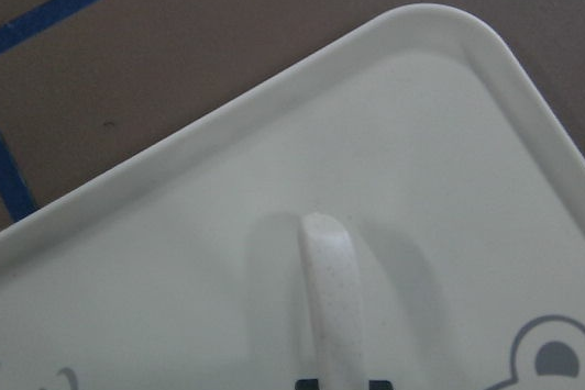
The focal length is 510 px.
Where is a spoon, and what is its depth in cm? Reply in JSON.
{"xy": [331, 304], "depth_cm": 15.6}
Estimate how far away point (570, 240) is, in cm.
18.5
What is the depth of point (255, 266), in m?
0.182
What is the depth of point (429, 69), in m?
0.195
